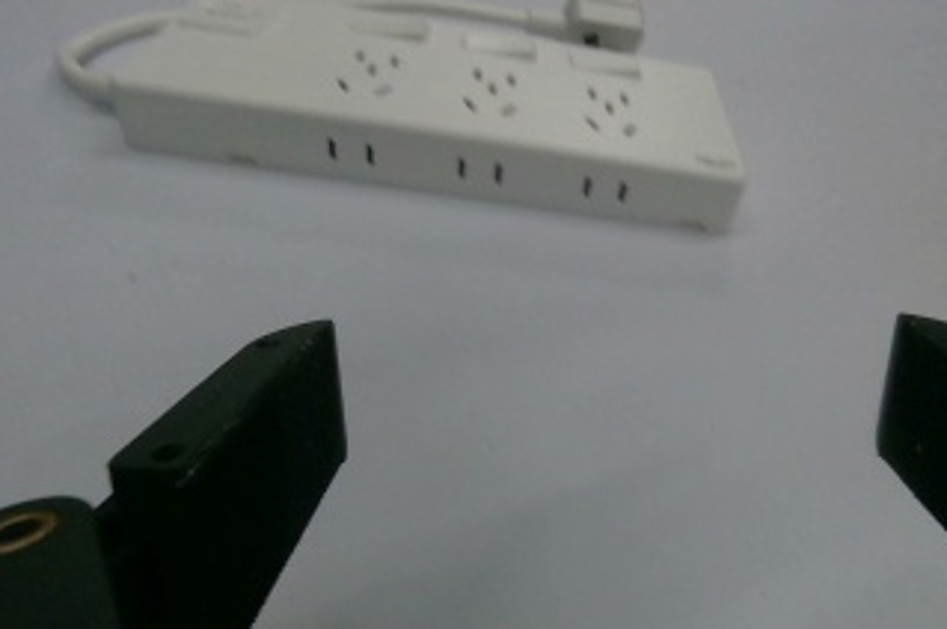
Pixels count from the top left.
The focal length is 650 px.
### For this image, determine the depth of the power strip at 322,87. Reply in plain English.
The distance between the lens and the power strip at 322,87 is 8.6in.

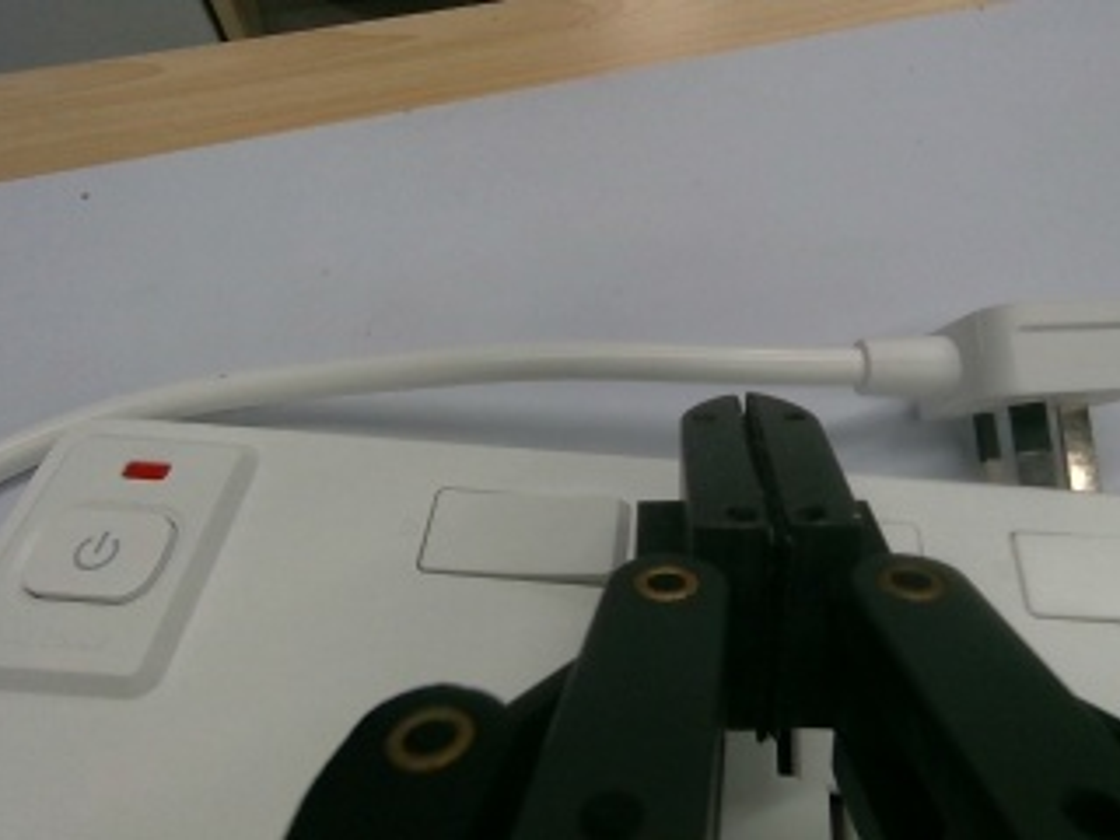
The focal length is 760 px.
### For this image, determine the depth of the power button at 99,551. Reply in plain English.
The distance between the lens and the power button at 99,551 is 4.1in.

